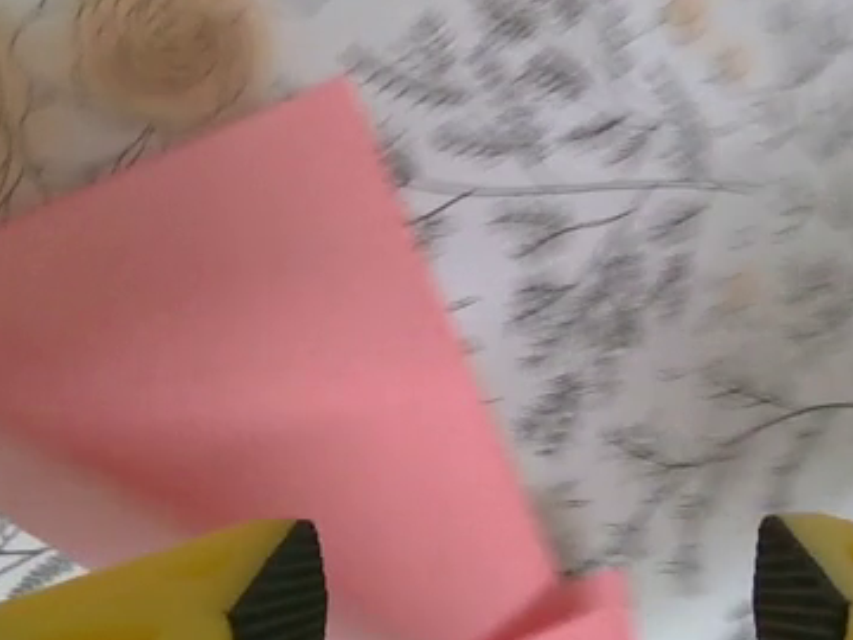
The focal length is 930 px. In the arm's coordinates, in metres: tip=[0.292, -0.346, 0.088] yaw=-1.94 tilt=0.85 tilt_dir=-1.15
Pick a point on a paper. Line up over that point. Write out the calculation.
Paper: pixel (207, 344)
Spot straight below the gripper: (269, 474)
Gap right in the image ≈ -0.011 m
Gap up in the image ≈ 0.020 m
Image right, in the arm's axes = (cos(yaw), sin(yaw)) = (cos(-1.94), sin(-1.94)) = (-0.361, -0.933)
Image up, in the arm's axes = (-sin(yaw), cos(yaw)) = (0.933, -0.361)
Move = gap right · image right + gap up · image up = -0.011 · (-0.361, -0.933) + 0.020 · (0.933, -0.361) = (0.023, 0.003) m
Goal = tip + move = (0.292, -0.346) + (0.023, 0.003) = (0.315, -0.343) m
Length of the move = √(0.023² + 0.003²) = 0.023 m
Lined up before moving (within 0.02 m)? 0.023 ≥ 0.02, so no
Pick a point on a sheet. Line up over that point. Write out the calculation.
Sheet: pixel (780, 1)
Spot straight below the gripper: (269, 474)
Gap right in the image ≈ 0.135 m
Gap up in the image ≈ 0.105 m
Image right, in the arm's axes = (cos(yaw), sin(yaw)) = (cos(-1.94), sin(-1.94)) = (-0.361, -0.933)
Image up, in the arm's axes = (-sin(yaw), cos(yaw)) = (0.933, -0.361)
Move = gap right · image right + gap up · image up = 0.135 · (-0.361, -0.933) + 0.105 · (0.933, -0.361) = (0.049, -0.164) m
Goal = tip + move = (0.292, -0.346) + (0.049, -0.164) = (0.341, -0.510) m
Length of the move = √(0.049² + (-0.164)²) = 0.171 m
Lined up before moving (within 0.02 m)? 0.171 ≥ 0.02, so no
